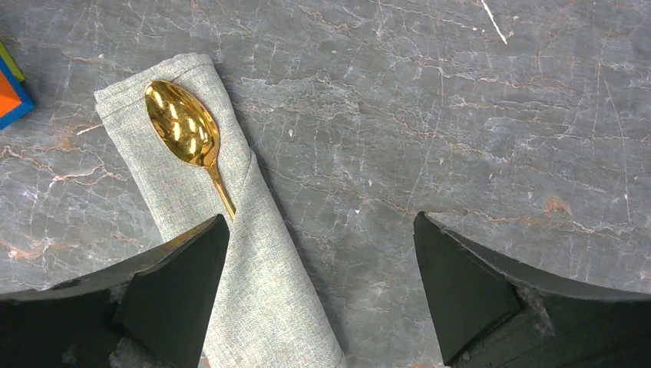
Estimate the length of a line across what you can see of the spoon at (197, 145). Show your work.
Physical size ~ 3.5 cm
Endpoints: (181, 160), (218, 127)
Apparent size = sqrt((218 - 181)**2 + (160 - 127)**2) = 50 px
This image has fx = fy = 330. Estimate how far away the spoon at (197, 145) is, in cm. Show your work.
Depth = focal length * physical size / apparent size = 330 * 3.5 / 50 = 23.1 cm
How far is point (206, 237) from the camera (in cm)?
12.1
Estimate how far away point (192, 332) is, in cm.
10.9
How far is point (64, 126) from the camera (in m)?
0.264
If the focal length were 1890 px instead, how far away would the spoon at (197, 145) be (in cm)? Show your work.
Depth = focal length * physical size / apparent size = 1890 * 3.5 / 50 = 132.3 cm
